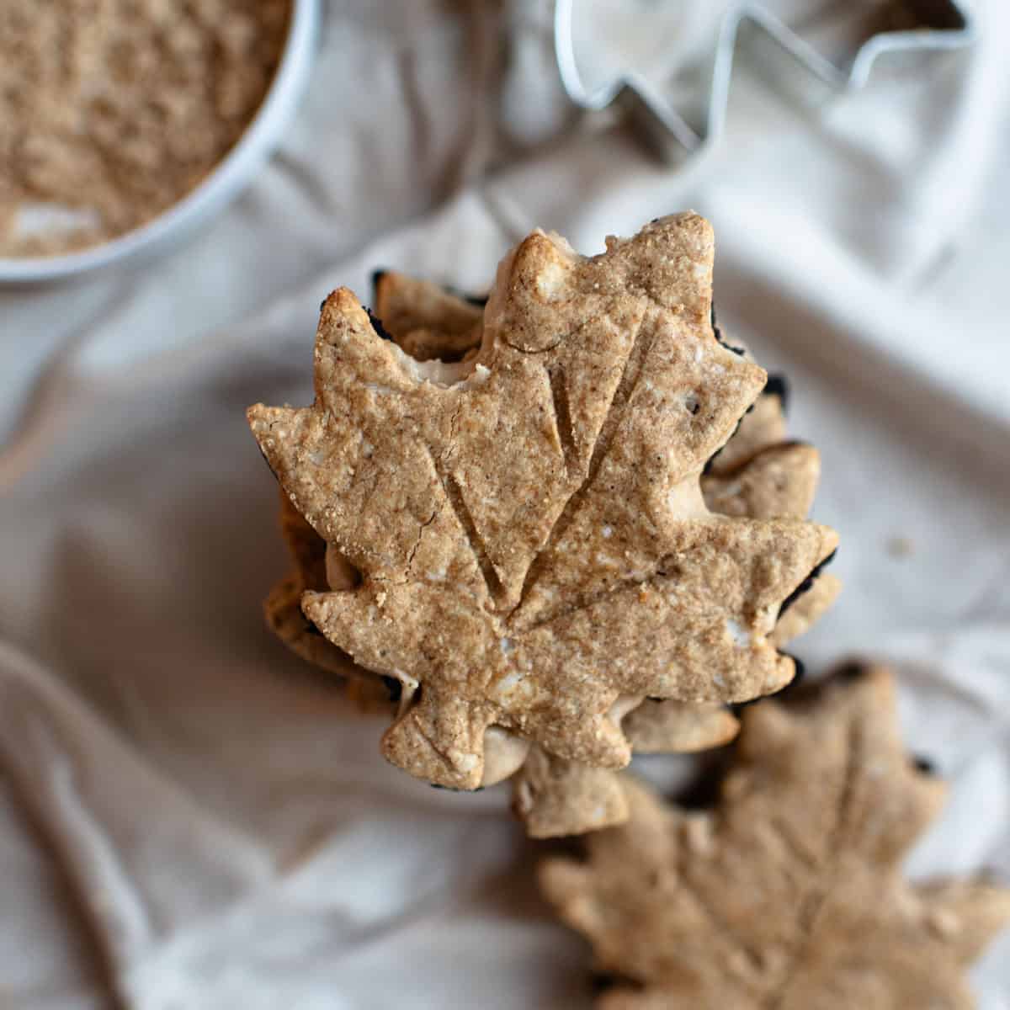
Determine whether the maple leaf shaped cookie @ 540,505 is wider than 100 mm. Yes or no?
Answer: No
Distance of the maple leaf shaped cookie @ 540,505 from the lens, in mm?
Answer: Somewhere near 215 mm.
